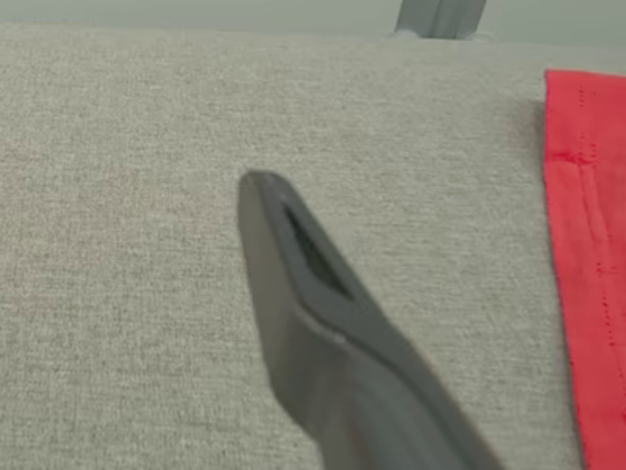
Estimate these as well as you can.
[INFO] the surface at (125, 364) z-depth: 21.9 cm
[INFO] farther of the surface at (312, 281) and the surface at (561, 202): the surface at (561, 202)
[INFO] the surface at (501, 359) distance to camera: 25.2 cm
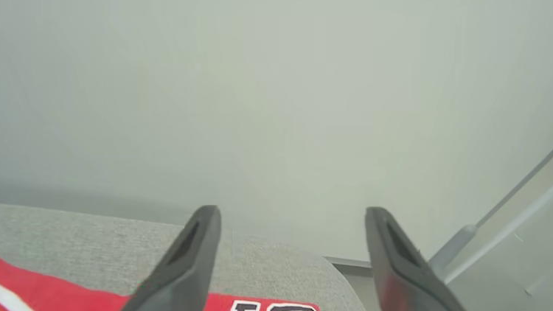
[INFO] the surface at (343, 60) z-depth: 50.7 cm
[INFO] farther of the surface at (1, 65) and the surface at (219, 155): the surface at (219, 155)
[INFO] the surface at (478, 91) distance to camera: 56.4 cm
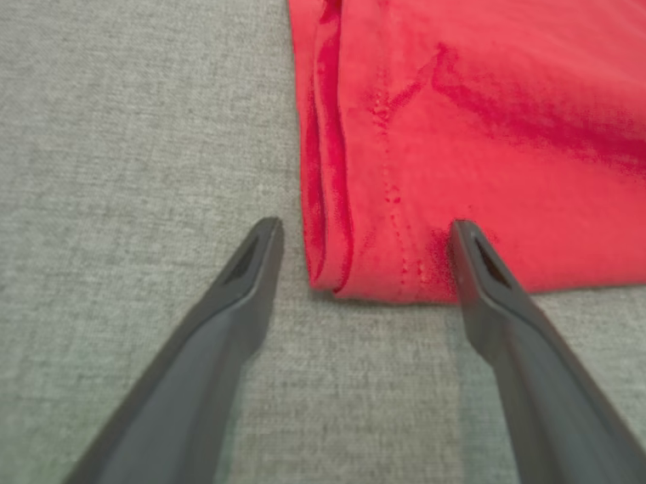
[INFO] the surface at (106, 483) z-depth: 5.7 cm
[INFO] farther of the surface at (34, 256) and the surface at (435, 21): the surface at (435, 21)
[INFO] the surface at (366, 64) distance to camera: 12.3 cm
